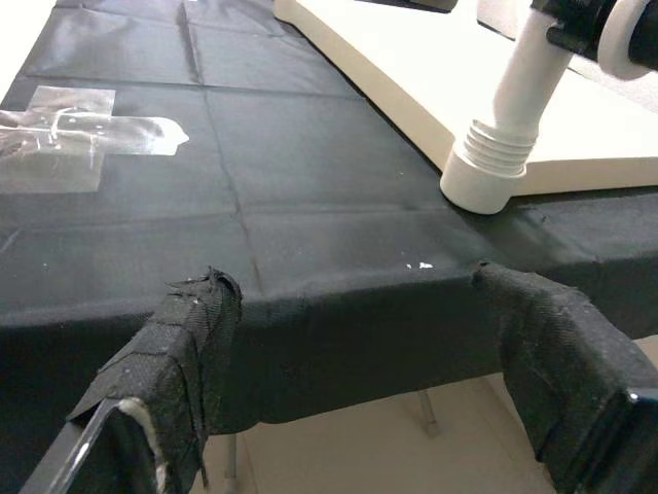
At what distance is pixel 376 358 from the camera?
260 millimetres

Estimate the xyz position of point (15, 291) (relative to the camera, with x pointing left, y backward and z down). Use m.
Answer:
(0.143, -0.187, 0.020)

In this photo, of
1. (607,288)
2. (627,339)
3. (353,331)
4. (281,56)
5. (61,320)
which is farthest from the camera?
(281,56)

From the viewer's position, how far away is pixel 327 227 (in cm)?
27.4

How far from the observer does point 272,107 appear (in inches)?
15.55

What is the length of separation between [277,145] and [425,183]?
0.13 m

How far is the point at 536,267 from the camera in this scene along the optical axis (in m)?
0.28

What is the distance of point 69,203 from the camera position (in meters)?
0.24

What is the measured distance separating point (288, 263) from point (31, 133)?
20.3 centimetres

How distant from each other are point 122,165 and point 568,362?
0.28 meters

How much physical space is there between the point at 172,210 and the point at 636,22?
0.846ft

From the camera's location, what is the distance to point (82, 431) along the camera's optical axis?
57 mm

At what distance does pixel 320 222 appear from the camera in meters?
0.28

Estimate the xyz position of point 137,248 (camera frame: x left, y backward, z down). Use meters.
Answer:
(0.106, -0.224, 0.001)

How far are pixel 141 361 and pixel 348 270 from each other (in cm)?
18.6

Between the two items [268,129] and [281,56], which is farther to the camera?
[281,56]

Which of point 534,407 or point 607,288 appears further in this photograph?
point 607,288

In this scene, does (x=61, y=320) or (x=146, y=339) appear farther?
(x=61, y=320)

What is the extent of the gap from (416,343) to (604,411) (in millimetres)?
208

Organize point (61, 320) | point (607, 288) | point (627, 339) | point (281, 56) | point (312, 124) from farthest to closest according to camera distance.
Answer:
point (281, 56), point (312, 124), point (607, 288), point (61, 320), point (627, 339)

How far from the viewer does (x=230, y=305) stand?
0.312 feet

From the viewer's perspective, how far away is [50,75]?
352mm

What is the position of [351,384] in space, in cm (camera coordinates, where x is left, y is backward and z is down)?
(-1.1, -26.6, 8.7)
